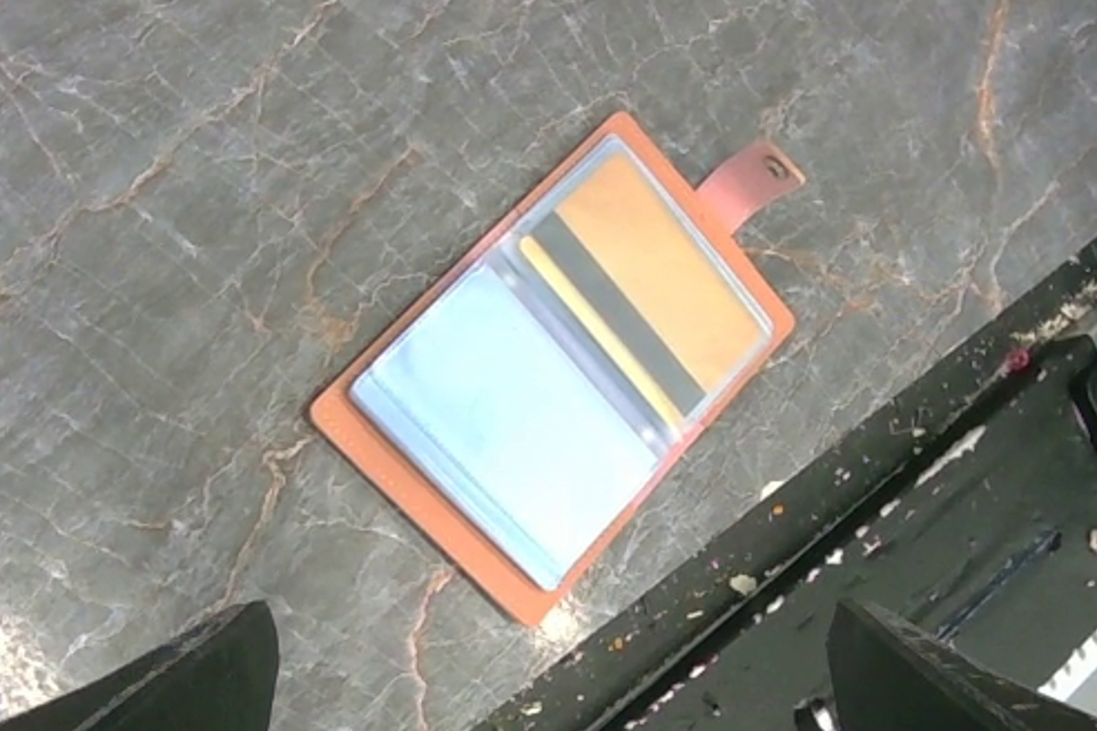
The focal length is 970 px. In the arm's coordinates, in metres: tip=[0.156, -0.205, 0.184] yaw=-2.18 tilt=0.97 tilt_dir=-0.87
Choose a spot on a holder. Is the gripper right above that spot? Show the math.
Holder: pixel (558, 411)
Where the gripper would land: (361, 583)
Error right in the picture ≈ 0.064 m
Error up in the picture ≈ 0.058 m
Picture right, in the arm's axes = (cos(yaw), sin(yaw)) = (cos(-2.18), sin(-2.18)) = (-0.572, -0.820)
Picture up, in the arm's axes = (-sin(yaw), cos(yaw)) = (0.820, -0.572)
Move = error right * picture right + error up * picture up = 0.064 * (-0.572, -0.820) + 0.058 * (0.820, -0.572) = (0.011, -0.086) m
Target = tip + move = (0.156, -0.205) + (0.011, -0.086) = (0.167, -0.291) m
Distance to move = sqrt(0.011^2 + (-0.086)^2) = 0.087 m
Lined up (within 0.02 m)? 0.087 >= 0.02, so no
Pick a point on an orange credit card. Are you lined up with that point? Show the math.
Orange credit card: pixel (674, 266)
Where the gripper would land: (361, 583)
Error right in the picture ≈ 0.109 m
Error up in the picture ≈ 0.113 m
Picture right, in the arm's axes = (cos(yaw), sin(yaw)) = (cos(-2.18), sin(-2.18)) = (-0.572, -0.820)
Picture up, in the arm's axes = (-sin(yaw), cos(yaw)) = (0.820, -0.572)
Move = error right * picture right + error up * picture up = 0.109 * (-0.572, -0.820) + 0.113 * (0.820, -0.572) = (0.030, -0.154) m
Target = tip + move = (0.156, -0.205) + (0.030, -0.154) = (0.186, -0.359) m
Distance to move = sqrt(0.030^2 + (-0.154)^2) = 0.157 m
Lined up (within 0.02 m)? 0.157 >= 0.02, so no
